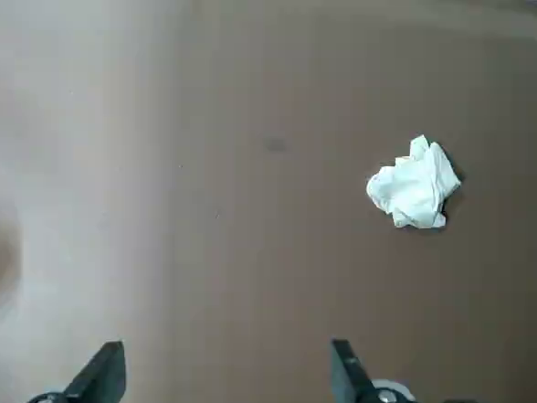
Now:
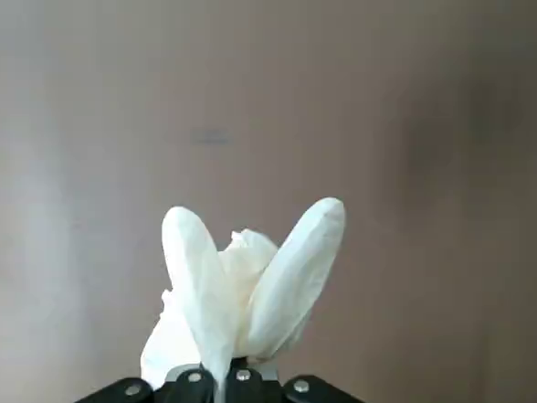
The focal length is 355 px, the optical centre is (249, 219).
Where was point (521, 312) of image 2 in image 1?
[471, 284]
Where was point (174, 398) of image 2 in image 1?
on the gripper
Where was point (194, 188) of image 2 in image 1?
[260, 178]
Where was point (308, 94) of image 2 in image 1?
[341, 125]
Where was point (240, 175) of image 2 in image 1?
[292, 172]
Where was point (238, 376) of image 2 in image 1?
on the gripper
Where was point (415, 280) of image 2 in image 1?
[402, 255]
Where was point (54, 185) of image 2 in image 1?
[162, 166]
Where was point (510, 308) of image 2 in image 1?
[464, 281]
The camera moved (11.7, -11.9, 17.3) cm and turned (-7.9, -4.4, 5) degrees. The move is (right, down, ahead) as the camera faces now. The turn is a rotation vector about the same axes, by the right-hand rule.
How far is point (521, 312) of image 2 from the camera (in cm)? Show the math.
In image 1: (471, 284)
Lens distortion: small
Without the rotation = (471, 284) rotated by (7.9, 4.4, -5) degrees = (511, 215)
Parallax in y = 215 - 312 = -97 px
Pixels from centre = 215 - 219 = -4 px
Depth = (focal length * move down - pixels from centre * move ahead) / parallax = (355 * (-11.9) - (-4) * 17.3) / (-97) = (-4224.5 - (-69.2)) / (-97) = -4155.3 / (-97) = 42.8 cm
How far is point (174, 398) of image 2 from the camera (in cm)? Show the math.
In image 1: it moves with the camera, so can't triangulate
Estimated depth ~ 9.8 cm
